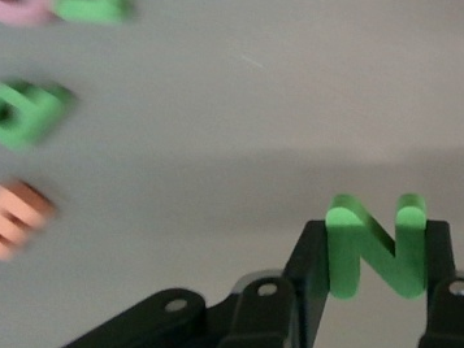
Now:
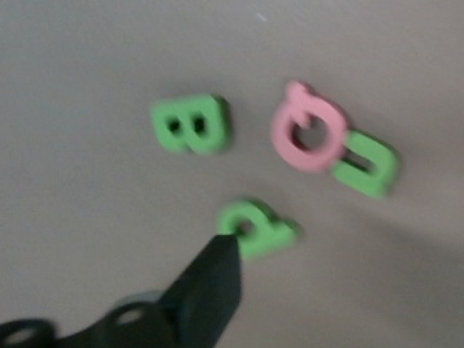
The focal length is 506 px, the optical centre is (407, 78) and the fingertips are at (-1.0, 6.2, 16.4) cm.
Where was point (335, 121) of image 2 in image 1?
out of view
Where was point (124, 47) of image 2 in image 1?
out of view
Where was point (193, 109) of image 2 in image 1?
out of view
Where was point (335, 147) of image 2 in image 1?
out of view
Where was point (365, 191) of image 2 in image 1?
[100, 19]
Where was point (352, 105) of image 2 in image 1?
out of view
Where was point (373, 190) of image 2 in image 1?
[107, 14]
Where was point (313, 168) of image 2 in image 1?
[30, 14]
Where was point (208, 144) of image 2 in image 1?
out of view
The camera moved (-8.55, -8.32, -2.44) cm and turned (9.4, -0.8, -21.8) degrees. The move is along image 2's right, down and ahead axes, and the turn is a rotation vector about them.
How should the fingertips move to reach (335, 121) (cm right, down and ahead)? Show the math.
Same point in image 1: out of view, so can't triangulate
Depth by eye ~ 21.9 cm
Right of the camera = (x - centre x) * depth / focal length = (335 - 407) * 21.9 / 506 = -3.1 cm
Down from the camera = (y - centre y) * depth / focal length = (121 - 78) * 21.9 / 506 = 1.9 cm
Offset = (right, down, depth) - fingertips = (-3.1, 1.9, 21.9) - (-1.0, 6.2, 16.4) = (-2.1, -4.3, 5.5) cm
Between the fingers? no
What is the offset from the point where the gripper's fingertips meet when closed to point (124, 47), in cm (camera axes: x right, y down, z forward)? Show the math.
Same point in image 1: out of view, so can't triangulate
Depth by eye ~ 23.2 cm
Right of the camera = (x - centre x) * depth / focal length = (124 - 407) * 23.2 / 506 = -13.0 cm
Down from the camera = (y - centre y) * depth / focal length = (47 - 78) * 23.2 / 506 = -1.4 cm
Offset = (right, down, depth) - fingertips = (-13.0, -1.4, 23.2) - (-1.0, 6.2, 16.4) = (-12.0, -7.6, 6.8) cm
Between the fingers? no
